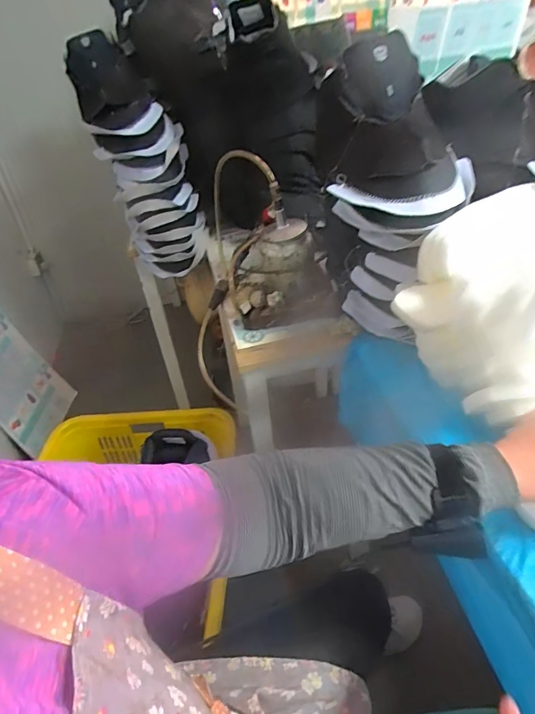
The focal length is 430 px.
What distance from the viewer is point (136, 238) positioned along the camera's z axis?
113.2 centimetres

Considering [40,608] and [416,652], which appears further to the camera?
[416,652]

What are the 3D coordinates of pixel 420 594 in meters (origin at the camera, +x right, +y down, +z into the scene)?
(0.395, 0.615, 1.102)

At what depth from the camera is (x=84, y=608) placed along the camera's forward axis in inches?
10.22

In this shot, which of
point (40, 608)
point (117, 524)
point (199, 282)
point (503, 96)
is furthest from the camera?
point (199, 282)

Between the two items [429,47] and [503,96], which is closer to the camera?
[503,96]

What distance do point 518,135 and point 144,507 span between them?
0.75m

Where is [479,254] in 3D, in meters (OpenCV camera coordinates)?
(0.281, -0.135, 0.563)

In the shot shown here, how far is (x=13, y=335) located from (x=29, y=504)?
1.68m

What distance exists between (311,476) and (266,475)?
0.04 meters

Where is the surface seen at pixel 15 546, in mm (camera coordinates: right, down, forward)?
(-140, 105, 237)

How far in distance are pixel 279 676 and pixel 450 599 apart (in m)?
0.72

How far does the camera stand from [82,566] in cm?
26.6

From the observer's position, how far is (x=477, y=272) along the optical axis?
1.807ft

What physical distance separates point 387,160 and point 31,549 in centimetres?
60.4

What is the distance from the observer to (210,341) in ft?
6.95

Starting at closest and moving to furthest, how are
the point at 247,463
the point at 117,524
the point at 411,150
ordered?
the point at 117,524, the point at 247,463, the point at 411,150

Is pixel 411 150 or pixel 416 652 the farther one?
pixel 416 652

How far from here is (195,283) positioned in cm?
207.5

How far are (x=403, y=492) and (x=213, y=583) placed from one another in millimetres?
534

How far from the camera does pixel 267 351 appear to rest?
79.6 centimetres

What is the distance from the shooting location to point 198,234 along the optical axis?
1.16m

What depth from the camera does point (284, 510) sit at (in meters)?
0.38
